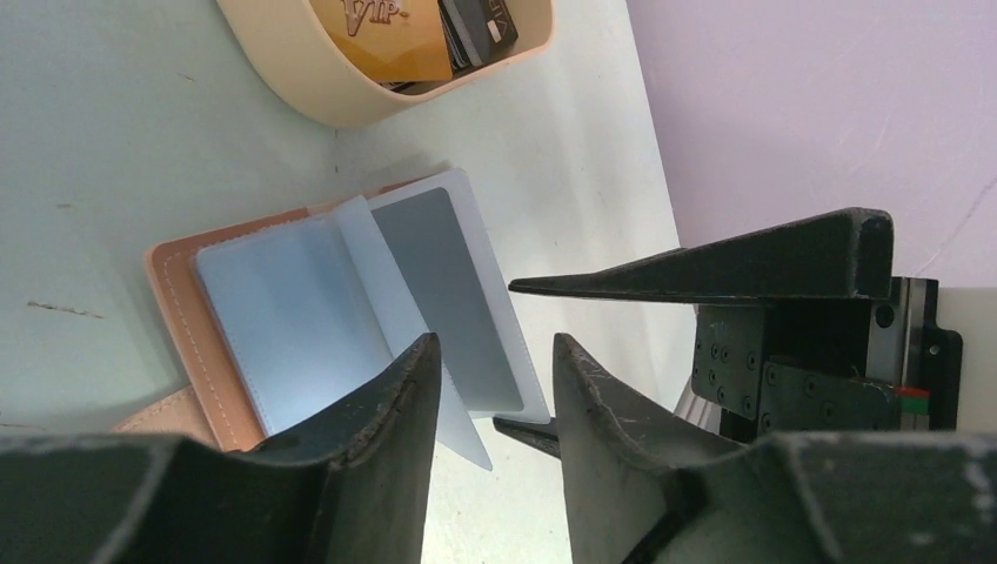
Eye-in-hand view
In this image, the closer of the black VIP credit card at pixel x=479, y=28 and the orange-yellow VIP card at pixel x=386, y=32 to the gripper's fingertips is the orange-yellow VIP card.
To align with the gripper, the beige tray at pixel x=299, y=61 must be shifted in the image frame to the right.
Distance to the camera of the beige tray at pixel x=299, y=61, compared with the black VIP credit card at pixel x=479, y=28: closer.
